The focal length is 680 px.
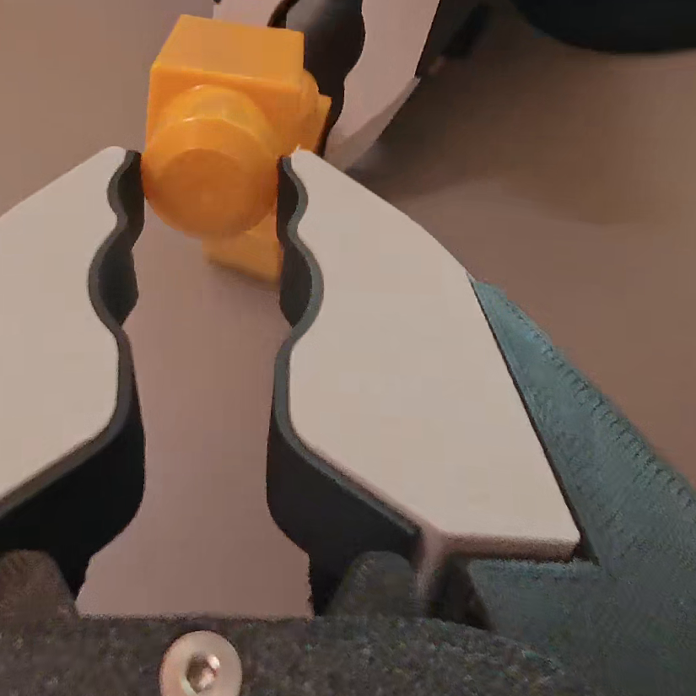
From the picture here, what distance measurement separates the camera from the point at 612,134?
11.91 inches

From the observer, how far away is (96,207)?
0.100 meters

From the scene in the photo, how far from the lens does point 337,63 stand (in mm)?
300

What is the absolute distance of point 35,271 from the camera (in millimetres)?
87

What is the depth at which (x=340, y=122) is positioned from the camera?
0.246 m

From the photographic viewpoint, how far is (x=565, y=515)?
0.075m

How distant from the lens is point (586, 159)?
11.72 inches

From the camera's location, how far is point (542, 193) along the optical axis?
0.952 feet

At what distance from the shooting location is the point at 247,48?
0.136 metres
